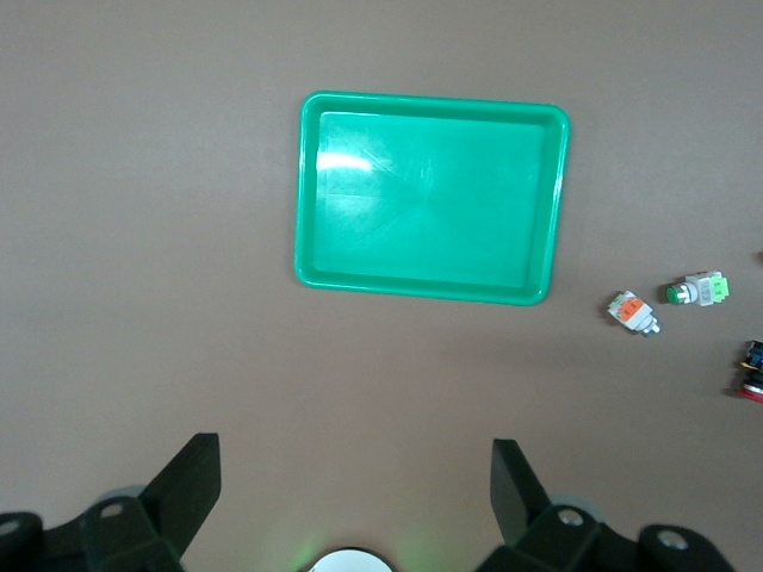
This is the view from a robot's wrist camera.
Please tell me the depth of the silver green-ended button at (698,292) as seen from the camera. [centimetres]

58.9

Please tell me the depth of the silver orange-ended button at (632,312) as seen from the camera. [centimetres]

59.9

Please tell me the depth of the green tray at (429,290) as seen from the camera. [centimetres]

61.8

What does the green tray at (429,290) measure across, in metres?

0.338

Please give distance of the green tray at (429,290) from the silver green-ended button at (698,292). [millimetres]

344

